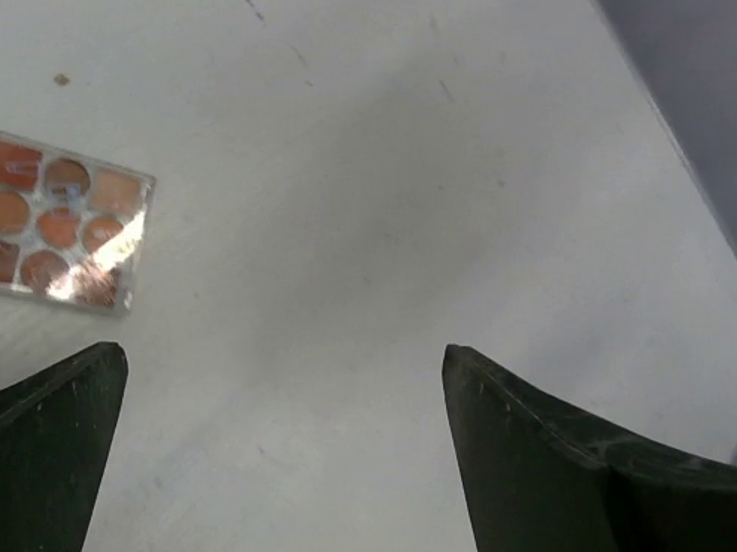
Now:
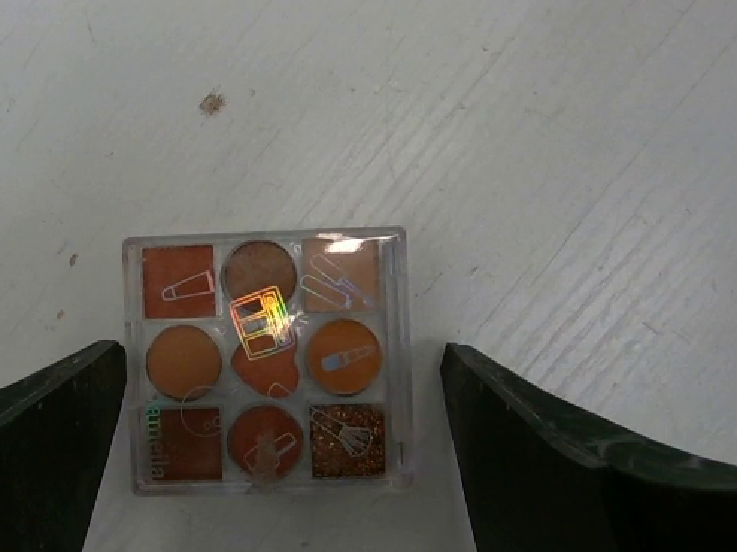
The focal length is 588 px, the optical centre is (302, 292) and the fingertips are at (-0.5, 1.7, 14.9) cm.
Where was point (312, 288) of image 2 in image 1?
[97, 193]
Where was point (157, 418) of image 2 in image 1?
out of view
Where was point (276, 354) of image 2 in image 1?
[65, 223]
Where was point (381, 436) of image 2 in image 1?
[115, 285]
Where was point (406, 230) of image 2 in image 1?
[156, 181]
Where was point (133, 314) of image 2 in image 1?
out of view
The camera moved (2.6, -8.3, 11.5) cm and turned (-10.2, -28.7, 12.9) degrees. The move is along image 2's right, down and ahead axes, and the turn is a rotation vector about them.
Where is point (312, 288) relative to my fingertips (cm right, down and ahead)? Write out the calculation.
In image 1: (97, 193)
Lens distortion: small
Corrected for the turn = (97, 193) rotated by (10.2, 28.7, -12.9) degrees = (368, 103)
Shift in y = 103 - 288 = -185 px
Pixels from centre = 103 - 292 = -189 px
Depth = (focal length × move down - pixels from centre × move ahead) / shift = (588 × (-8.3) - (-189) × 11.5) / (-185) = (-4880.4 - (-2173.5)) / (-185) = -2706.9 / (-185) = 14.6 cm
Right of the camera = (x - centre x) × depth / focal length = (312 - 302) × 14.6 / 588 = 0.2 cm
Down from the camera = (y - centre y) × depth / focal length = (288 - 292) × 14.6 / 588 = -0.1 cm
Offset = (right, down, depth) - fingertips = (0.2, -0.1, 14.6) - (-0.5, 1.7, 14.9) = (0.7, -1.8, -0.3) cm
Between the fingers? maybe
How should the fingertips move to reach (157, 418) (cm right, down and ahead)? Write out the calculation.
In image 1: out of view, so can't triangulate
Depth ≈ 15.1 cm
Right of the camera = (x - centre x) × depth / focal length = (157 - 302) × 15.1 / 588 = -3.7 cm
Down from the camera = (y - centre y) × depth / focal length = (418 - 292) × 15.1 / 588 = 3.2 cm
Offset = (right, down, depth) - fingertips = (-3.7, 3.2, 15.1) - (-0.5, 1.7, 14.9) = (-3.2, 1.5, 0.2) cm
Between the fingers? maybe
